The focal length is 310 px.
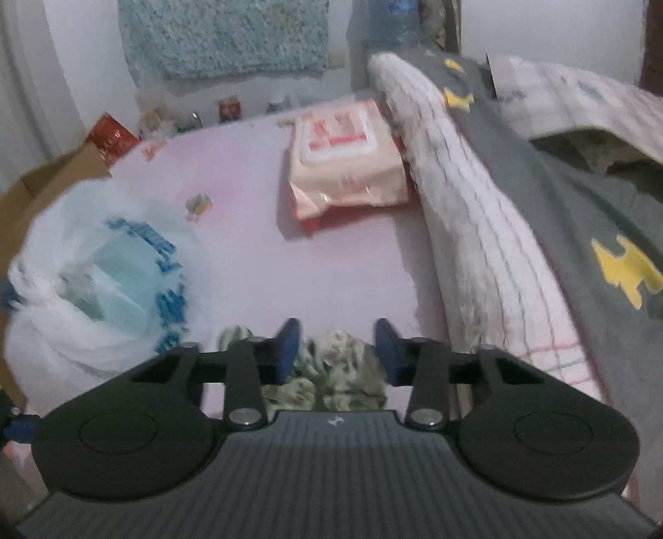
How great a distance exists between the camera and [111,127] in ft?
3.76

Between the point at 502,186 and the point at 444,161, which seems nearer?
the point at 502,186

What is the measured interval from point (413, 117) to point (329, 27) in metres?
1.52

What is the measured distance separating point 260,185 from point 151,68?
1.75 metres

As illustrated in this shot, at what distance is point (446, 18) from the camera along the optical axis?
114.5 cm

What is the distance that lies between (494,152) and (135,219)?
0.31 meters

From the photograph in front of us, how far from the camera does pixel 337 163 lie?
0.28 m

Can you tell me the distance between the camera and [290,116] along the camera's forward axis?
19.96 inches

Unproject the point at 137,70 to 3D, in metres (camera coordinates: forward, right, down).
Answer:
(1.337, -1.206, -1.133)

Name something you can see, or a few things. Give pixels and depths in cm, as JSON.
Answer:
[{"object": "rolled white blanket", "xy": [468, 215], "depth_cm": 18.8}, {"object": "bag", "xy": [95, 282], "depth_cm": 17.6}]

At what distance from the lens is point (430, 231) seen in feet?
0.76

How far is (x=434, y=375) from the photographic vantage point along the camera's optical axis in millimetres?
72

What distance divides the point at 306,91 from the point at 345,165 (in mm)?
1613

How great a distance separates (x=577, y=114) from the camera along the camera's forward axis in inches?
9.58

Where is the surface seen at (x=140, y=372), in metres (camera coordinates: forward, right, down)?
(0.071, -0.055, 0.033)

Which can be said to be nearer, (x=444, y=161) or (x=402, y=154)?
(x=444, y=161)

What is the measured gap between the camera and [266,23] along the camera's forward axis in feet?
4.18

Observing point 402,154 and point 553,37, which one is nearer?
point 402,154
